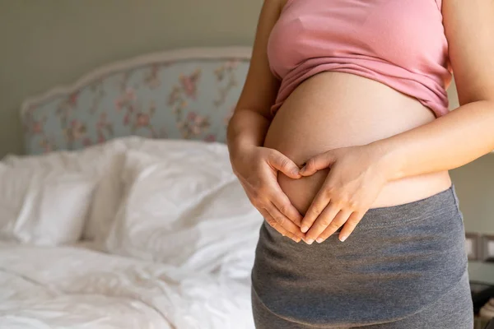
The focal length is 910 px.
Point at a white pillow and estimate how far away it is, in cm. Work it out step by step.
Position in the image: (183, 209)
Opposite edges: (117, 212), (253, 207)
Apparent size = √((253 − 117)² + (212 − 207)²) = 136 px
Real size ≈ 42.0 cm
Depth = focal length × real size / apparent size = 910 × 42.0 / 136 = 281.0 cm
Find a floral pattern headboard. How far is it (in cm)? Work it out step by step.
Position in the image: (141, 101)
Opposite edges: (24, 126), (244, 76)
Apparent size = √((244 − 24)² + (126 − 76)²) = 226 px
Real size ≈ 88.8 cm
Depth = focal length × real size / apparent size = 910 × 88.8 / 226 = 357.6 cm
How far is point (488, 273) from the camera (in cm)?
281.0
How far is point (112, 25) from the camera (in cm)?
377.2
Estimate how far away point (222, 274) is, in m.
2.534
